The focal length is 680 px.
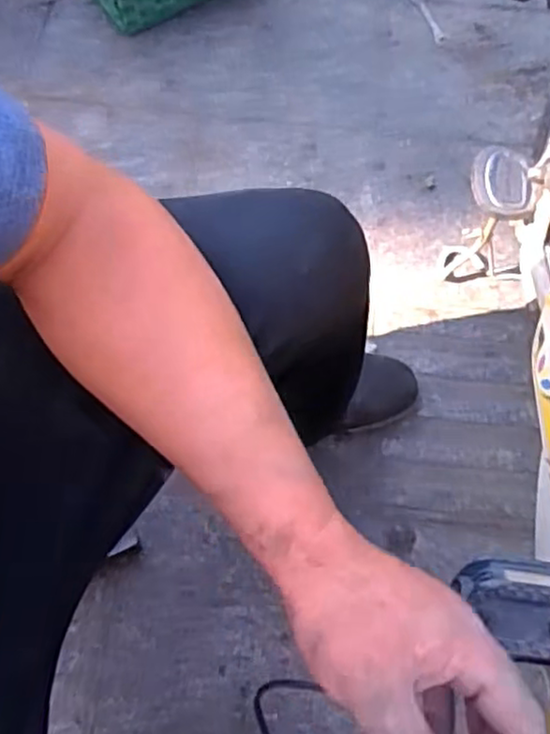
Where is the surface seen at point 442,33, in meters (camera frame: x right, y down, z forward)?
(0.304, -0.602, 1.150)

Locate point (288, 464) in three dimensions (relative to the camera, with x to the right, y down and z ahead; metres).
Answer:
(0.007, 0.050, 0.366)

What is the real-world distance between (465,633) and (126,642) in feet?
2.125

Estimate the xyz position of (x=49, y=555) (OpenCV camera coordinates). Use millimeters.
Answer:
(-132, 108, 419)

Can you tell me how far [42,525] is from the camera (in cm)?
42.5

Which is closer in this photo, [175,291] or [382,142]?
[175,291]

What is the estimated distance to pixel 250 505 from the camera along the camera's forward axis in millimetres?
364

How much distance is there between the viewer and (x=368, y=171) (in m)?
1.066

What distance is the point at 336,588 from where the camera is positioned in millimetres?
343

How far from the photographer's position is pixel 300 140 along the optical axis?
1.075 m

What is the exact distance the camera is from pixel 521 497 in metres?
0.928

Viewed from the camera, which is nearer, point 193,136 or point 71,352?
point 71,352

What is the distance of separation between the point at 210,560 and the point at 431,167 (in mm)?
678

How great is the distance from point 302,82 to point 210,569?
781mm

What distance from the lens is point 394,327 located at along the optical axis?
3.235 ft

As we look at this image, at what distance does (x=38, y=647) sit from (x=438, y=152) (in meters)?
0.931

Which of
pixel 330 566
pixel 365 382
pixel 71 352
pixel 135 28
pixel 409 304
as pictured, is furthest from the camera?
pixel 135 28

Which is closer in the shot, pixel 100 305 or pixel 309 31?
pixel 100 305

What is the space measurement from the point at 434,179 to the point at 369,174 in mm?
104

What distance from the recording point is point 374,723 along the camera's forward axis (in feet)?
1.042

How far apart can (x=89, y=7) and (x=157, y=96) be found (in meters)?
0.234

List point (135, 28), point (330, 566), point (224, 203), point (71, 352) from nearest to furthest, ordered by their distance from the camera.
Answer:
point (330, 566), point (71, 352), point (224, 203), point (135, 28)

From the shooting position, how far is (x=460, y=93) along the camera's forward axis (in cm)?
110.6
